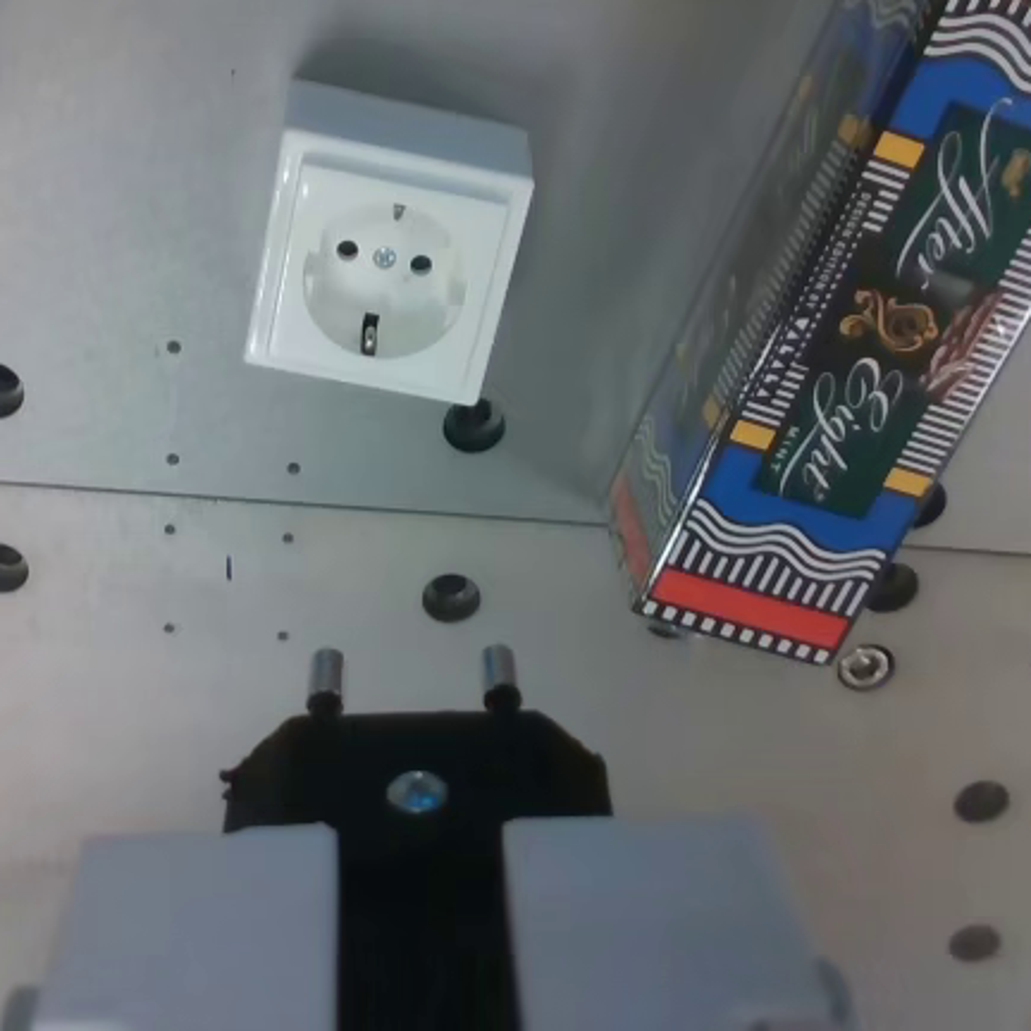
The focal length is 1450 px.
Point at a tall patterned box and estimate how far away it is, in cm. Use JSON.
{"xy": [960, 122], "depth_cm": 32.4}
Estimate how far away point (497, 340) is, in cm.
40.9
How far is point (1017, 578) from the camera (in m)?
0.45
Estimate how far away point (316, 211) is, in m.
0.34
